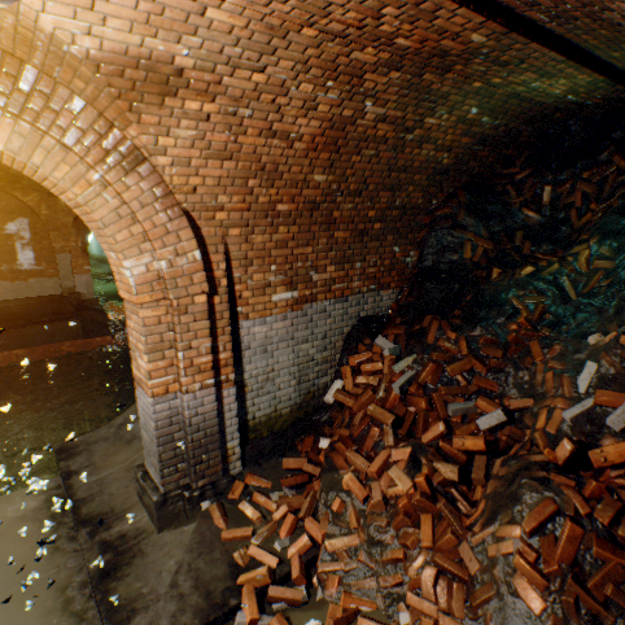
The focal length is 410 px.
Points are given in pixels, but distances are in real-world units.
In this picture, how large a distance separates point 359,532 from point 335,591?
0.55 metres

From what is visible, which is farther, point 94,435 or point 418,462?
point 94,435

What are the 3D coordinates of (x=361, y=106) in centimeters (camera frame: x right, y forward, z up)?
(51, 418, 210)

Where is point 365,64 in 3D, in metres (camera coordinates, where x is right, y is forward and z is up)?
(0.47, 3.59, 2.19)

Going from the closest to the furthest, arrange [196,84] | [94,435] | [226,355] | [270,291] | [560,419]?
[196,84]
[560,419]
[226,355]
[270,291]
[94,435]

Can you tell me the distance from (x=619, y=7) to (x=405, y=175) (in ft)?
11.0

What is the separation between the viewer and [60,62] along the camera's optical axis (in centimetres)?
304

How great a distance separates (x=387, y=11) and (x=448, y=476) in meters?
3.93

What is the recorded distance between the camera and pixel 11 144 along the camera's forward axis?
342cm

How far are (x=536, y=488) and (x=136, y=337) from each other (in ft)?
13.2

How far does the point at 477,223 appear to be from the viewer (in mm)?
6195

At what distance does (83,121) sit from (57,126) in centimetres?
20

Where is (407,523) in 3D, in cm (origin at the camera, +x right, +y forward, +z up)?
(89, 384, -195)

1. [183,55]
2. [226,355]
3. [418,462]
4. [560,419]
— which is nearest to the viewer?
[183,55]

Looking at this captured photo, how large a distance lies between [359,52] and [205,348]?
10.4 ft

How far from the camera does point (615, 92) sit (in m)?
4.39

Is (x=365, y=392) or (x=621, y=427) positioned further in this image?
(x=365, y=392)

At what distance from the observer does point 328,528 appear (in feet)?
13.9

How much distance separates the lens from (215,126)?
147 inches

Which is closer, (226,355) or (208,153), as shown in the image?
(208,153)

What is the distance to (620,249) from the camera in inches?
179

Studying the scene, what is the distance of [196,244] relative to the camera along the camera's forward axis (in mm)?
4226

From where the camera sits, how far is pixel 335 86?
3.79 metres
